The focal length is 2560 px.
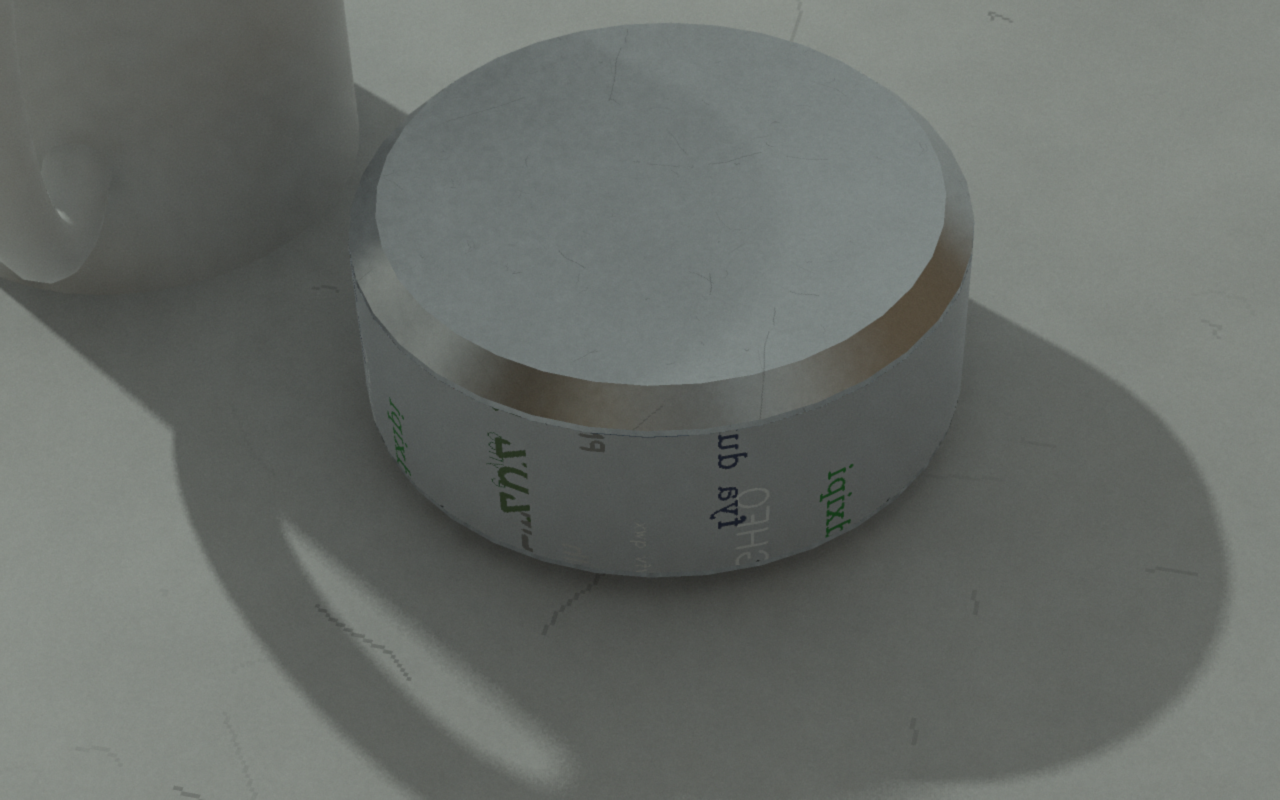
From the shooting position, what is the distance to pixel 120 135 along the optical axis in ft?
1.199

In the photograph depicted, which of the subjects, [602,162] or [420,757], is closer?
[420,757]

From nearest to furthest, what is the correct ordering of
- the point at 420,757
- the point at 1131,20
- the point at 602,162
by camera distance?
1. the point at 420,757
2. the point at 602,162
3. the point at 1131,20

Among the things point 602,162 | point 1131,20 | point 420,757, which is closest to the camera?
point 420,757

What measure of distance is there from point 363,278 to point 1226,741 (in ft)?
0.414

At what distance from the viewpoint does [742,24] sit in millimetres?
432

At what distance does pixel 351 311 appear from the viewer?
382 millimetres

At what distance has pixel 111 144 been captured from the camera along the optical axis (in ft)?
1.202

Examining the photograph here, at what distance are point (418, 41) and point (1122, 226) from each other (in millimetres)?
123

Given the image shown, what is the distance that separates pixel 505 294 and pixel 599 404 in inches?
0.89

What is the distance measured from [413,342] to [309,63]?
70 mm

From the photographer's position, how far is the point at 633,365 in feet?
1.052

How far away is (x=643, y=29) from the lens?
0.372 m

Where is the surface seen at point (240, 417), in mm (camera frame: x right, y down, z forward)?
(-57, 2, 366)

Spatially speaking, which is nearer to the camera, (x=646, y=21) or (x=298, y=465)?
(x=298, y=465)

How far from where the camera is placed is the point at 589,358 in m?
0.322

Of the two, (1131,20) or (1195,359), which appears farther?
(1131,20)

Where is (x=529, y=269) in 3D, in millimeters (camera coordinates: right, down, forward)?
(-14, -17, 334)

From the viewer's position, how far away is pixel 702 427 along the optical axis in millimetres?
318

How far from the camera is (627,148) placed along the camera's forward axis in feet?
1.156

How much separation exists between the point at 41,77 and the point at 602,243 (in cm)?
8.5

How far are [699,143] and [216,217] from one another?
3.04 inches

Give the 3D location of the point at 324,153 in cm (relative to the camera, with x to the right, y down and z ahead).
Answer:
(-4.9, -3.8, 39.3)
